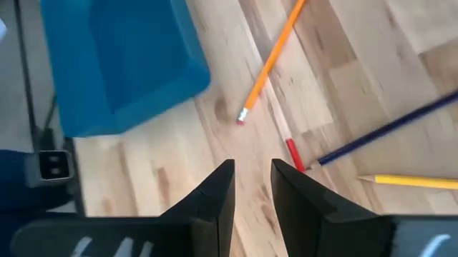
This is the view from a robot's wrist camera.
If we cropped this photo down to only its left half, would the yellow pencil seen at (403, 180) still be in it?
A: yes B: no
B

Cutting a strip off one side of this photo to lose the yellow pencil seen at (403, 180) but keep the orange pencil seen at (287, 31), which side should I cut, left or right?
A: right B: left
A

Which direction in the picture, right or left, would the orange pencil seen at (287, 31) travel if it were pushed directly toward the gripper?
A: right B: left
B

